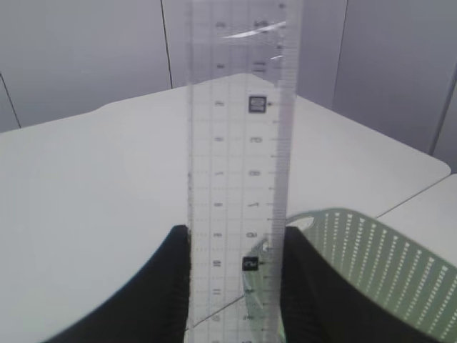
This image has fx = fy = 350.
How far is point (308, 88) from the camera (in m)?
1.09
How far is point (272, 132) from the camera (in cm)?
9.9
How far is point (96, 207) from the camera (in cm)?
50.3
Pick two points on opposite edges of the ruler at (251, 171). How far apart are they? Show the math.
True size ≈ 2.9 cm
Endpoints: (189, 171), (288, 171)
Apparent size = 288 - 189 = 99 px
